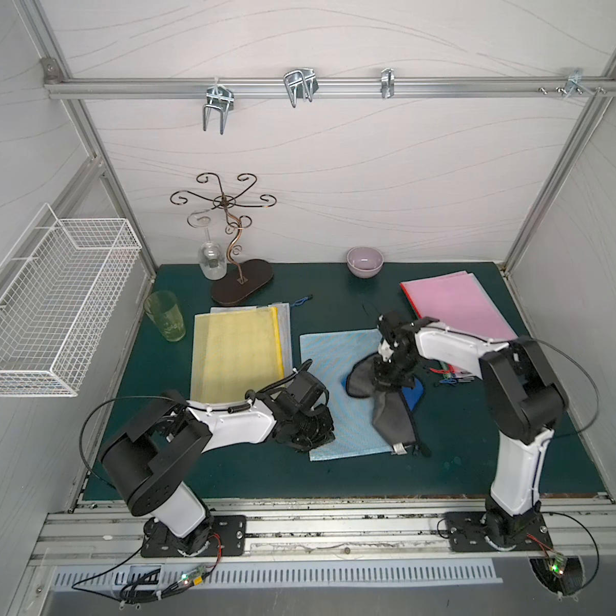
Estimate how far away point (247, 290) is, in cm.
115.5
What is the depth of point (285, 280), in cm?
122.7
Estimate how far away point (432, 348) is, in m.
0.702
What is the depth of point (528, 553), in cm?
73.3
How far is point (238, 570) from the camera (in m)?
0.715
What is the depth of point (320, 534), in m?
0.766
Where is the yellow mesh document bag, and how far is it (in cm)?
(235, 354), 102.3 cm
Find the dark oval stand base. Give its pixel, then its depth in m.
(241, 282), 1.182 m
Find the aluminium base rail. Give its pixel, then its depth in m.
(292, 530), 0.763 m
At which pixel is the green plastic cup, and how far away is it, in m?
(166, 314), 0.966 m
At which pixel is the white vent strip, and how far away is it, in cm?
(422, 570), 71.6 cm
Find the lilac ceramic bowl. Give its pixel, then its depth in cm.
(362, 263), 121.4 cm
